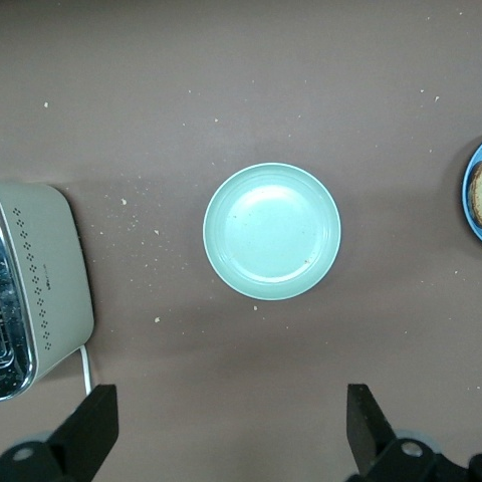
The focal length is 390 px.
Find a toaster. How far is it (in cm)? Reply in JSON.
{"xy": [12, 305], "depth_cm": 40.9}
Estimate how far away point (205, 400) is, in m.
0.612
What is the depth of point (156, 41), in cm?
55.5
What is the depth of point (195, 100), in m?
0.564
